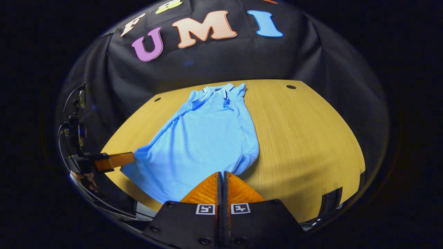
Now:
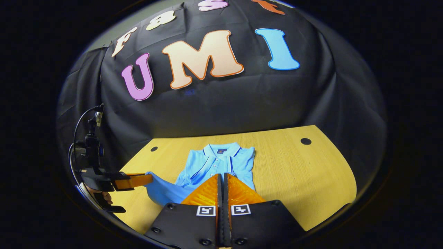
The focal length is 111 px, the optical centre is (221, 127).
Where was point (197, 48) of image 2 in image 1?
[201, 22]
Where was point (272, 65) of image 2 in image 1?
[260, 33]
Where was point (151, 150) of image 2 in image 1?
[155, 101]
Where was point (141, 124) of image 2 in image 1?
[147, 81]
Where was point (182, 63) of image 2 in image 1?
[189, 31]
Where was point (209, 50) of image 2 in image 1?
[211, 23]
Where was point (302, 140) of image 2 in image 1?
[288, 86]
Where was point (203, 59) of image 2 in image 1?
[205, 28]
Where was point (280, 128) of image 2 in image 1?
[269, 80]
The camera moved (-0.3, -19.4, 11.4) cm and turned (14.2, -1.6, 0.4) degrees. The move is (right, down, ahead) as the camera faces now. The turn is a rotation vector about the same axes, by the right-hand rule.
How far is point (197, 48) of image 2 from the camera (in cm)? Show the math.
Match in image 1: (201, 22)
Lens distortion: too large to triangulate
Depth ≈ 36.8 cm
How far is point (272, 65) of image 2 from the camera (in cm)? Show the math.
Match in image 1: (260, 33)
Lens distortion: too large to triangulate
Depth ≈ 38.7 cm
